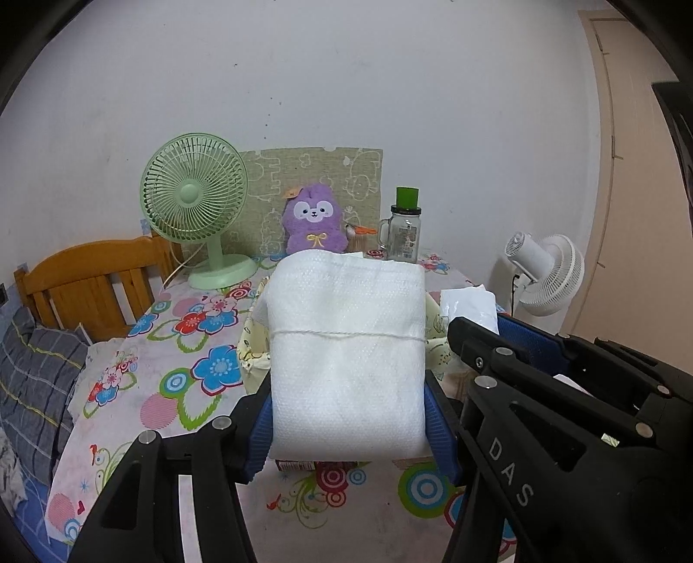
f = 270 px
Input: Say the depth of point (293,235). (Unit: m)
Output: 0.572 meters.
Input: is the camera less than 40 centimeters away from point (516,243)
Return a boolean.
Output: False
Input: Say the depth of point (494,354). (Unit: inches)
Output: It's roughly 3.3 inches from the lens.
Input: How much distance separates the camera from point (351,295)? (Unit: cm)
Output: Looks like 10.5 centimeters.
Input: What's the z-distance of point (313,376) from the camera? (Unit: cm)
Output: Around 9.3 centimeters.
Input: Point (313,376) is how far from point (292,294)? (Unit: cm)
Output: 3.2 centimeters or so.
